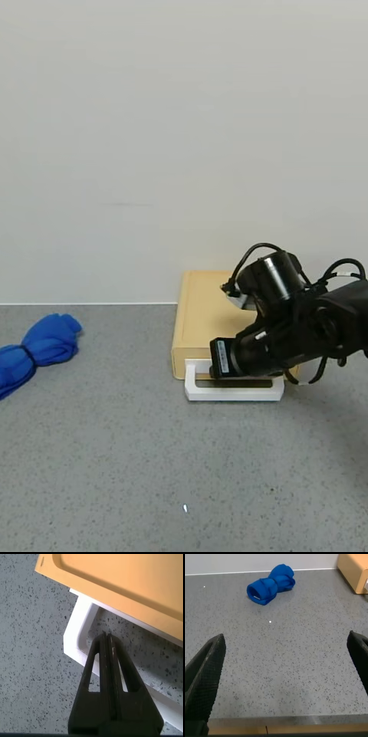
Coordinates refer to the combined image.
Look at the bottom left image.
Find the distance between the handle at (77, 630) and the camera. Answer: 14.1 cm
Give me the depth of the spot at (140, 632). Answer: 15.8 cm
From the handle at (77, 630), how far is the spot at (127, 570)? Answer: 6.8 cm
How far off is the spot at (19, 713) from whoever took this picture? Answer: 24.7 cm
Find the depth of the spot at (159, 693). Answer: 13.2 cm
